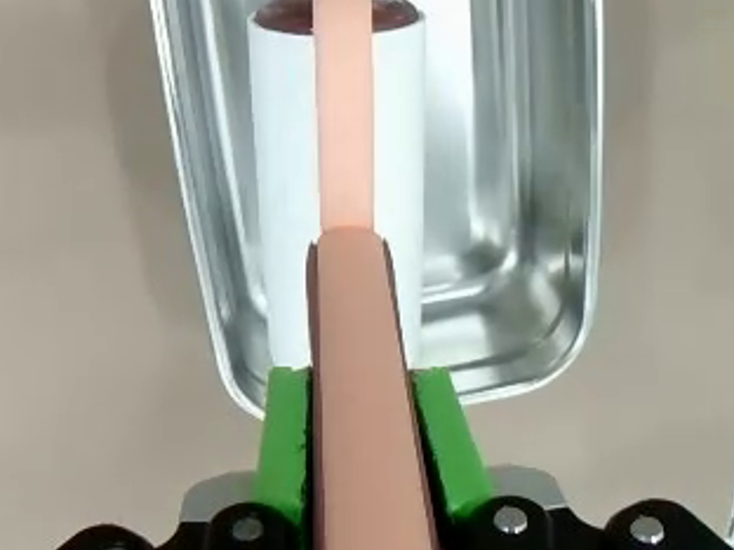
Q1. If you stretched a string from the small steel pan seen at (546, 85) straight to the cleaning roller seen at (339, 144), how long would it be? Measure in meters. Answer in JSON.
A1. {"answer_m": 0.135}

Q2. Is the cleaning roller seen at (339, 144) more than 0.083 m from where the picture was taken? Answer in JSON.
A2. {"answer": true}

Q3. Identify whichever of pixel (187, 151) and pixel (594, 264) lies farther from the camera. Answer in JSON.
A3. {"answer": "pixel (594, 264)"}

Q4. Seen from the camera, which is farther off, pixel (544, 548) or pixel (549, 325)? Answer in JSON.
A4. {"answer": "pixel (549, 325)"}

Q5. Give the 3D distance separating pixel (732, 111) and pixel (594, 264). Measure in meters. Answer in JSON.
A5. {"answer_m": 0.109}

